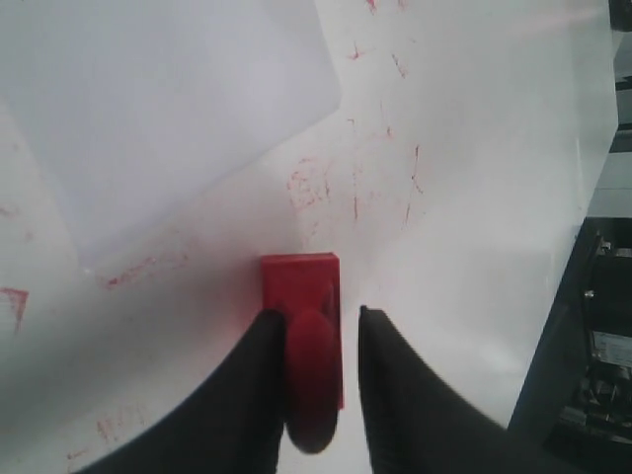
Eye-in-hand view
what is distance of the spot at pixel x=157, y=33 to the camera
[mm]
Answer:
Approx. 118 millimetres
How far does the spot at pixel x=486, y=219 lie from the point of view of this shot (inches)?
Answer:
Approx. 11.0 inches
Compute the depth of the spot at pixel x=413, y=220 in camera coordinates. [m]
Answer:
Approx. 0.215 metres
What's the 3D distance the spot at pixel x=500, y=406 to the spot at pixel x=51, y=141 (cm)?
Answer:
Approx. 29.2 centimetres
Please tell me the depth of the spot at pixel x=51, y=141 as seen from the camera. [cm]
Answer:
Approx. 10.0 centimetres
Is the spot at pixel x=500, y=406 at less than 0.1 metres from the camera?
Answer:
No
